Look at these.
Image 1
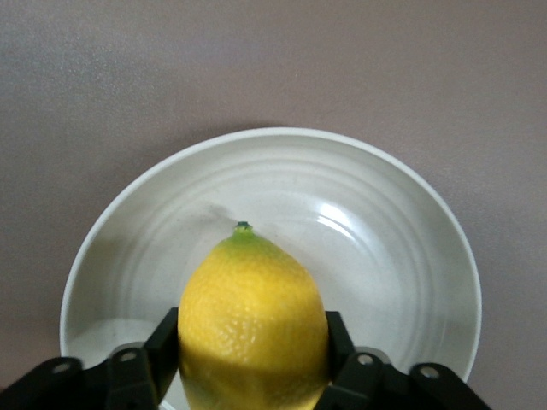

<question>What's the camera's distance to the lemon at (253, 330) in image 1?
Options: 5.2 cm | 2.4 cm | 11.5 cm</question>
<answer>11.5 cm</answer>
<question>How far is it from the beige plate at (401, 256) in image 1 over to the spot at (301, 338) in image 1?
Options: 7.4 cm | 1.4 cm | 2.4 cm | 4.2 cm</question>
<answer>7.4 cm</answer>
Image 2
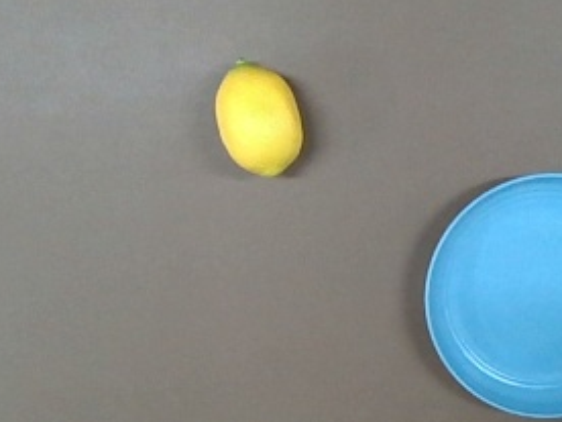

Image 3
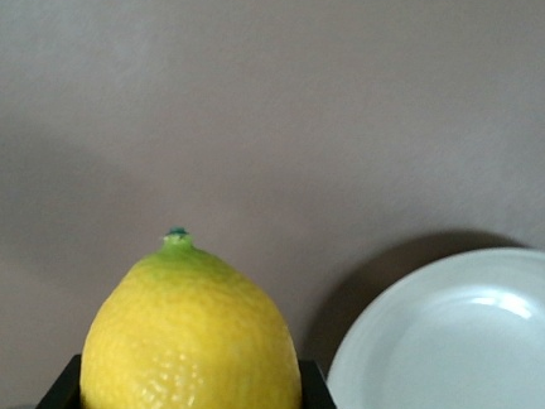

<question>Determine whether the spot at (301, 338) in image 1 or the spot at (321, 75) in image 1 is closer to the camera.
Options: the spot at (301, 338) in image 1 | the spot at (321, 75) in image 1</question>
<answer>the spot at (301, 338) in image 1</answer>
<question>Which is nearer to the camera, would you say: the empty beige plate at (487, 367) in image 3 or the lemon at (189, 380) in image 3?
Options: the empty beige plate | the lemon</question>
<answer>the lemon</answer>
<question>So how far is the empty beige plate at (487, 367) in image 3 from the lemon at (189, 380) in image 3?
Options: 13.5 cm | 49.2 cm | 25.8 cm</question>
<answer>25.8 cm</answer>
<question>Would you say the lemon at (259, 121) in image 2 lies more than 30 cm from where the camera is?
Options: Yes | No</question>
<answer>Yes</answer>
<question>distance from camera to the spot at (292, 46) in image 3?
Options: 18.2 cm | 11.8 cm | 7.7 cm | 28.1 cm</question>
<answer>28.1 cm</answer>
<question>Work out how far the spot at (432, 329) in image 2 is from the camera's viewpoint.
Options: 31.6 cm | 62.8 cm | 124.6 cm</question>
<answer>62.8 cm</answer>
